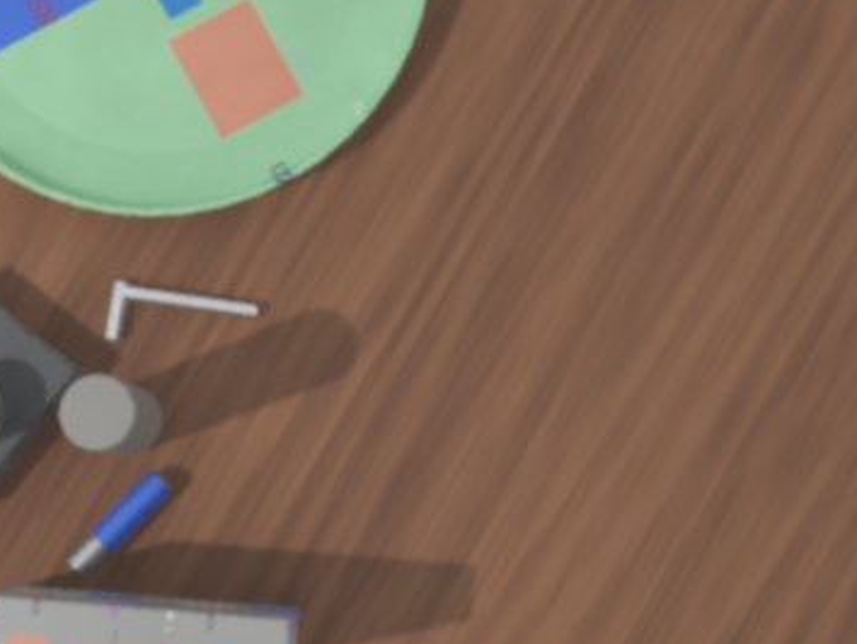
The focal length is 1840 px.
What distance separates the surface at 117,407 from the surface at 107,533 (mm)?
77
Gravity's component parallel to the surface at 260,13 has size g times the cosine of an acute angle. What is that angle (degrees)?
90
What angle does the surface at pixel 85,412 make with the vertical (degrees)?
90
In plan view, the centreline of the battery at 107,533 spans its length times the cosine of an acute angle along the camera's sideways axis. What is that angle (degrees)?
46
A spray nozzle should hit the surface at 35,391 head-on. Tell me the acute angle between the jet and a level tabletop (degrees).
89
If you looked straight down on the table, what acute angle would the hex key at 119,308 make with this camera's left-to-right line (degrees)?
8
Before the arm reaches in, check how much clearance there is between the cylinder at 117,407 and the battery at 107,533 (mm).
8
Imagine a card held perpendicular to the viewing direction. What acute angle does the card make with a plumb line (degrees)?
85
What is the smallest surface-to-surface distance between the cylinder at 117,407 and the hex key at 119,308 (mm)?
17
